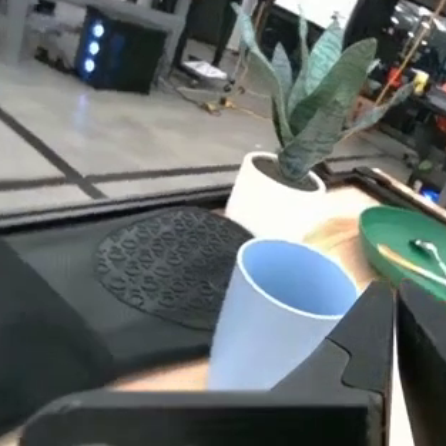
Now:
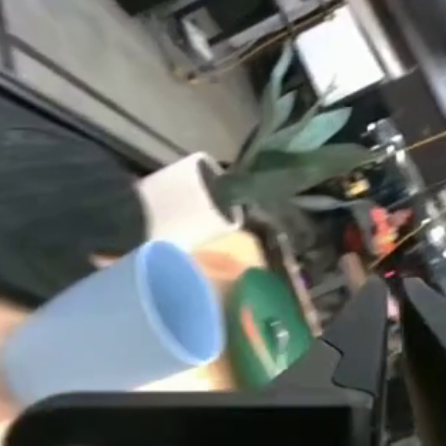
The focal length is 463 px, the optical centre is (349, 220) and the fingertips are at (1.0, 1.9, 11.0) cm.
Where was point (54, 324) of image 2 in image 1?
[231, 352]
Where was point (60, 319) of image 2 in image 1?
[232, 347]
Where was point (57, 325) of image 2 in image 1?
[234, 352]
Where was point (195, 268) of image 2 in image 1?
[297, 248]
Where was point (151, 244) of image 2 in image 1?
[242, 252]
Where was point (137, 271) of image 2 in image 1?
[247, 279]
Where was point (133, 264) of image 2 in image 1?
[239, 274]
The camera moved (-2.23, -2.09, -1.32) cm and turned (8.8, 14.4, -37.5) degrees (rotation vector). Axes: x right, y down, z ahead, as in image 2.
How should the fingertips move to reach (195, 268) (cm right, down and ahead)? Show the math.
In image 1: (297, 248)
Lens distortion: small
With the camera's turn undone = (297, 248) rotated by (-8.8, -14.4, 37.5) degrees = (149, 240)
Shift in x = 149 − 195 = -46 px
Pixels from centre = 149 − 349 = -200 px
Depth = (focal length × move right − pixels from centre × move ahead) ÷ shift = (463 × (-2.23) − (-200) × (-1.32)) ÷ (-46) = (-1032.49 − 264) ÷ (-46) = -1296.49 ÷ (-46) = 28.2 cm
Right of the camera = (x − centre x) × depth ÷ focal length = (195 − 349) × 28.2 ÷ 463 = -9.4 cm
Down from the camera = (y − centre y) × depth ÷ focal length = (268 − 220) × 28.2 ÷ 463 = 2.9 cm
Offset = (right, down, depth) − fingertips = (-9.4, 2.9, 28.2) − (1.0, 1.9, 11.0) = (-10.4, 1.0, 17.2) cm
Is that point where the fingertips would close? no
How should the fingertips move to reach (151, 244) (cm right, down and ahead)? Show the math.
In image 1: (242, 252)
Lens distortion: small
With the camera's turn undone = (242, 252) rotated by (-8.8, -14.4, 37.5) degrees = (95, 206)
Shift in x = 95 − 151 = -56 px
Pixels from centre = 95 − 349 = -254 px
Depth = (focal length × move right − pixels from centre × move ahead) ÷ shift = (463 × (-2.23) − (-254) × (-1.32)) ÷ (-56) = (-1032.49 − 335.28) ÷ (-56) = -1367.77 ÷ (-56) = 24.4 cm
Right of the camera = (x − centre x) × depth ÷ focal length = (151 − 349) × 24.4 ÷ 463 = -10.4 cm
Down from the camera = (y − centre y) × depth ÷ focal length = (244 − 220) × 24.4 ÷ 463 = 1.3 cm
Offset = (right, down, depth) − fingertips = (-10.4, 1.3, 24.4) − (1.0, 1.9, 11.0) = (-11.4, -0.6, 13.4) cm
Is that point where the fingertips would close? no
